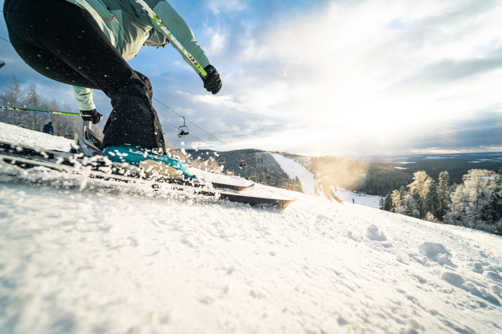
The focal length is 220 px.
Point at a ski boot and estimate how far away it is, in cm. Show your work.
Position in the image: (148, 162)
Endpoints: (104, 149), (194, 177)
Apparent size = sqrt((194 - 104)**2 + (177 - 149)**2) = 94 px
True size ~ 33.5 cm
Distance = focal length * true size / apparent size = 220 * 33.5 / 94 = 78.4 cm
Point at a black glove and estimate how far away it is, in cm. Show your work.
Position in the image: (212, 79)
Endpoints: (208, 65), (215, 93)
Apparent size = sqrt((215 - 208)**2 + (93 - 65)**2) = 29 px
True size ~ 11.6 cm
Distance = focal length * true size / apparent size = 220 * 11.6 / 29 = 88.0 cm
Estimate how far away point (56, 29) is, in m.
0.721
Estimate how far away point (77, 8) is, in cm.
73.0
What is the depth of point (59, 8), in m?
0.720
